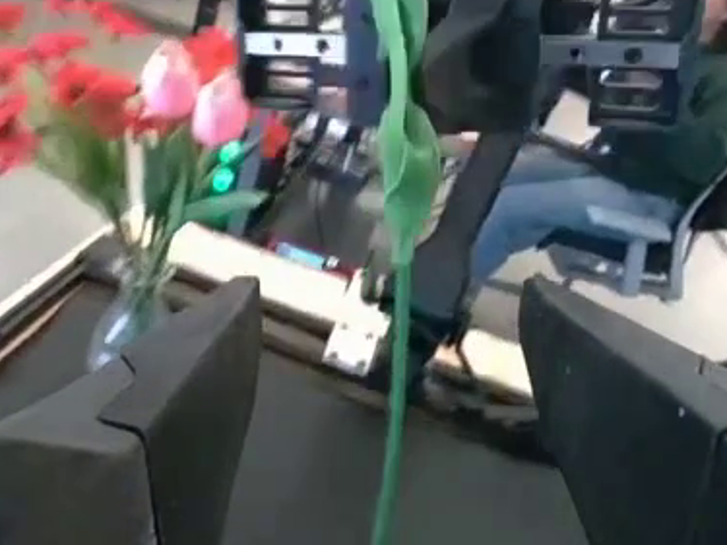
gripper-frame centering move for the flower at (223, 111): 0.086 m to the left, 0.027 m down.
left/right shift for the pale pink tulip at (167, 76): 0.118 m to the left.
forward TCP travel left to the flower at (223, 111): 0.297 m.
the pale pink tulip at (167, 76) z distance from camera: 0.385 m.
